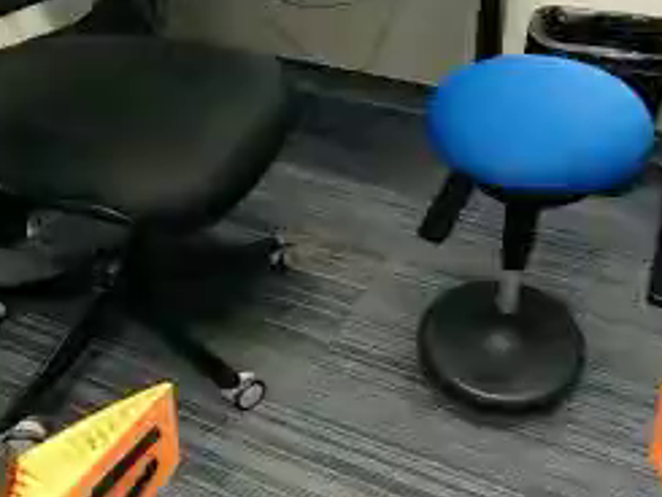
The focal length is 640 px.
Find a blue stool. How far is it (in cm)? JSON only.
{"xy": [530, 131], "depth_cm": 84.3}
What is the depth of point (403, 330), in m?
1.338
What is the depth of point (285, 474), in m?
1.090
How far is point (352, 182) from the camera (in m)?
1.732
